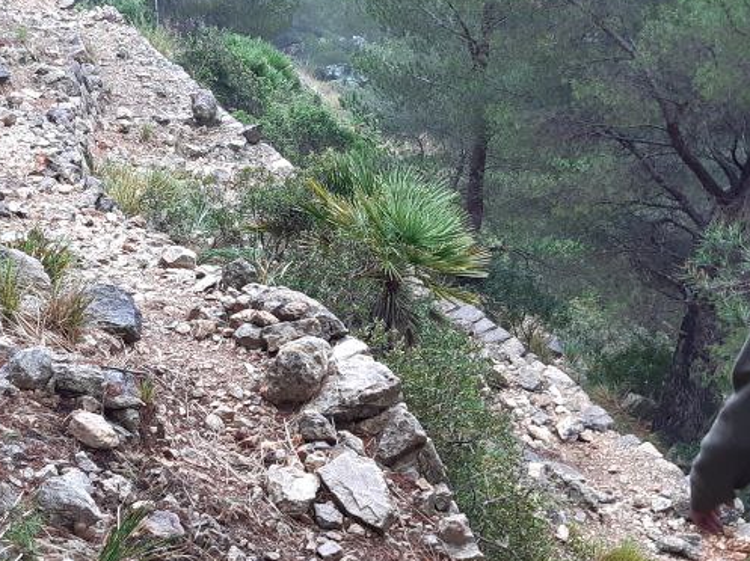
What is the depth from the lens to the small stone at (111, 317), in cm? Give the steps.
Edge pixels: (124, 289), (124, 343)
Real span parallel to the image plane ≈ 26.8 cm
Span in the image = 343 - 289 = 54 px
Focal length ≈ 1270 px
Distance = focal length · real span / span in the image = 1270 · 26.8 / 54 = 630.3 cm
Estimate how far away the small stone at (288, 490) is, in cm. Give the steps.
Edge pixels: (263, 485), (320, 485)
Real span parallel to the image plane ≈ 24.9 cm
Span in the image = 320 - 263 = 57 px
Distance = focal length · real span / span in the image = 1270 · 24.9 / 57 = 554.8 cm
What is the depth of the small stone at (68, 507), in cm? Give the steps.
Edge pixels: (38, 485), (102, 519)
Real span parallel to the image plane ≈ 25.3 cm
Span in the image = √((102 - 38)² + (519 - 485)²) = 72 px
Distance = focal length · real span / span in the image = 1270 · 25.3 / 72 = 446.3 cm
